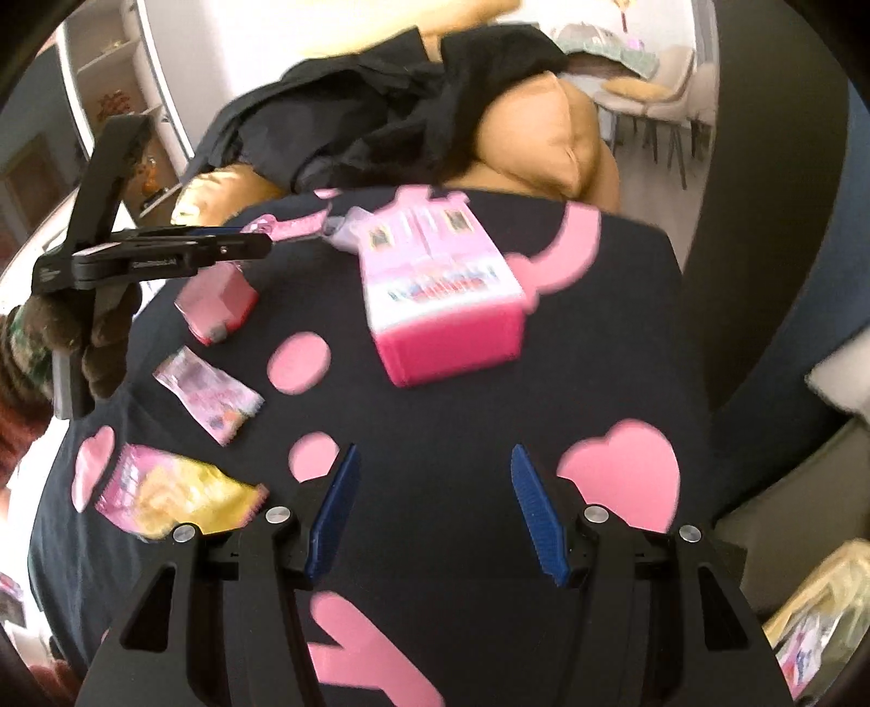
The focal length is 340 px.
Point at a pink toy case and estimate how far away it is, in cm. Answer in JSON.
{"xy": [445, 300], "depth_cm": 15.0}
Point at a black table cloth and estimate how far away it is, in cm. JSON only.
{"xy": [436, 563], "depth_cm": 12.4}
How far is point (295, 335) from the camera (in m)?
0.216
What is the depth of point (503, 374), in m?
0.177
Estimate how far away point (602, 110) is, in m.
1.461
